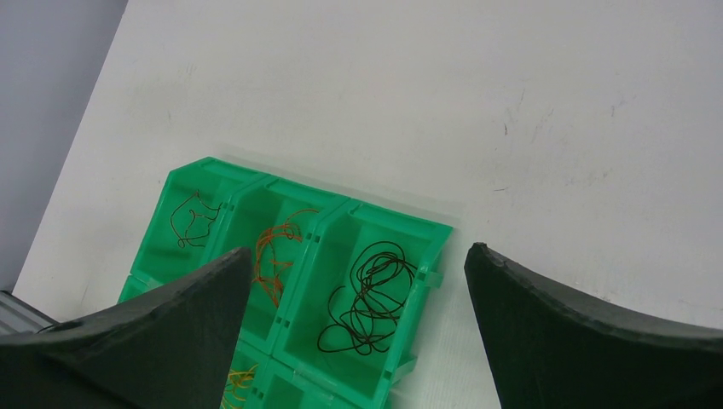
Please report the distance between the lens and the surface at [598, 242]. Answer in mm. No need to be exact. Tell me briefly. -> About 344 mm from the camera.
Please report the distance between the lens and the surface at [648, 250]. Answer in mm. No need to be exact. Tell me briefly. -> About 328 mm from the camera.
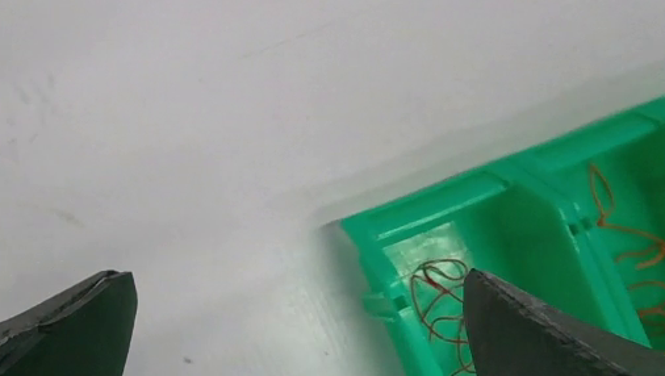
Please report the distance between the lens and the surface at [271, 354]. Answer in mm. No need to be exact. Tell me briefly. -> About 365 mm from the camera.
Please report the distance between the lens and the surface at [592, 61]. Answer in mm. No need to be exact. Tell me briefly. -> About 447 mm from the camera.
